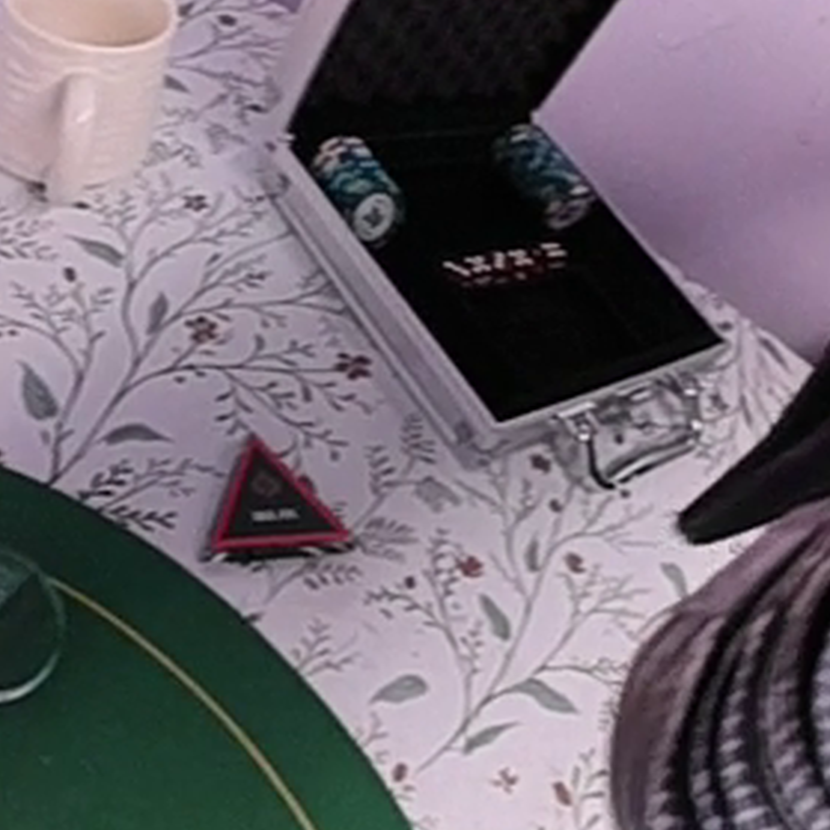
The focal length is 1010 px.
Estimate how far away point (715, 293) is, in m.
0.752
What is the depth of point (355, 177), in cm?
52.2
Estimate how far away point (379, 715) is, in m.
0.377
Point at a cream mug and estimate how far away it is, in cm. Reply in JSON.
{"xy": [66, 99], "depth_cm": 42.0}
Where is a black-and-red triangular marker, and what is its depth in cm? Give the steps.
Pixel: (272, 516)
Endpoints: (224, 494), (349, 535)
Span in the image = sqrt((349 - 224)^2 + (535 - 494)^2) = 132 px
Real span: about 5.4 cm
Distance from the camera = focal length * real span / span in the image = 1010 * 5.4 / 132 = 41.3 cm
